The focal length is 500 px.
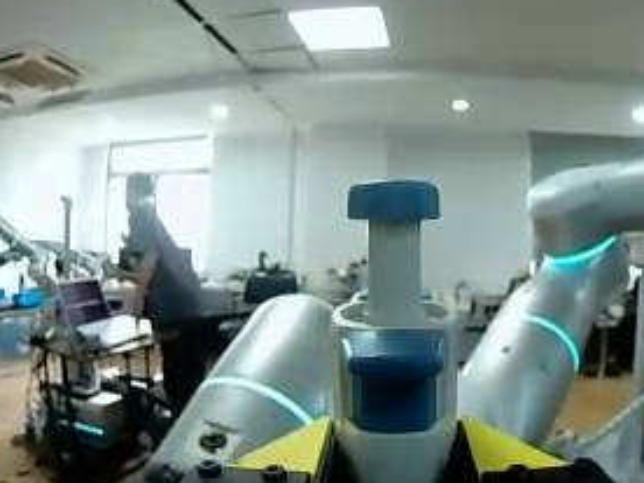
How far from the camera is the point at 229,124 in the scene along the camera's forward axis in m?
5.302

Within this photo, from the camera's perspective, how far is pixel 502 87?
377.1cm

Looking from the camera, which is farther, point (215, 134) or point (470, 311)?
point (215, 134)

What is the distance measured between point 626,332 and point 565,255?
4.340 m

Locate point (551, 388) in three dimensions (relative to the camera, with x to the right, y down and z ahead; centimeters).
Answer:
(20.0, 13.2, 39.1)

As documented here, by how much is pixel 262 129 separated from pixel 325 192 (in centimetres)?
103.1

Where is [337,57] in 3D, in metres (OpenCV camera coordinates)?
(0.091, -1.419, 3.646)

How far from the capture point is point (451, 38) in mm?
3193

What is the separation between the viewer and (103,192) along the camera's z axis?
5948 mm

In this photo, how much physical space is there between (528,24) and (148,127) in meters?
4.115

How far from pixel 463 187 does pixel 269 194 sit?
2.127 meters

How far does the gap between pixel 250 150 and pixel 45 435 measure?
3884 mm

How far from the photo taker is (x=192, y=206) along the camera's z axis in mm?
5688

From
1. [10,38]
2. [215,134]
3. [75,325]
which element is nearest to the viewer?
[75,325]

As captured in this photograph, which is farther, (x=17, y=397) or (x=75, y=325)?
(x=17, y=397)

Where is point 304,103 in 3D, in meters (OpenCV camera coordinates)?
(-0.181, -1.278, 4.508)

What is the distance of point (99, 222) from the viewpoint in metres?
5.955

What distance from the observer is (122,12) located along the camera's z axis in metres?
2.768

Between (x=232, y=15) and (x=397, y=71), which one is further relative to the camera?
(x=397, y=71)

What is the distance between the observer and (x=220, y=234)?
557.5cm

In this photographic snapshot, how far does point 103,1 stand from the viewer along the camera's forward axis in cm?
258.5

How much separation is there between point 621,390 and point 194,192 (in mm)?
4893

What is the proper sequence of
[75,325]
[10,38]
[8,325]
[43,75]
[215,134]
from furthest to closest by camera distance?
1. [215,134]
2. [8,325]
3. [43,75]
4. [10,38]
5. [75,325]
